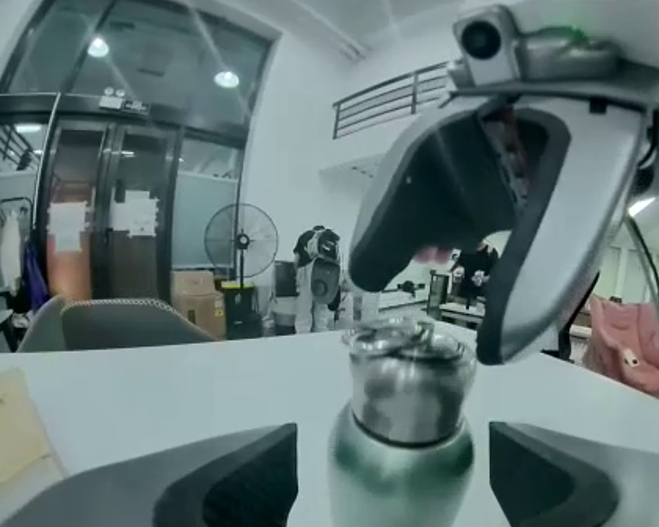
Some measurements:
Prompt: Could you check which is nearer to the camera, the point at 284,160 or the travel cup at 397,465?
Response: the travel cup at 397,465

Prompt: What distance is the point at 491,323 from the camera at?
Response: 0.05 meters

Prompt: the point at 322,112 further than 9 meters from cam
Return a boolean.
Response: false

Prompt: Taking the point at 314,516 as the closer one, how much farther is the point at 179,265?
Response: 2.96 meters

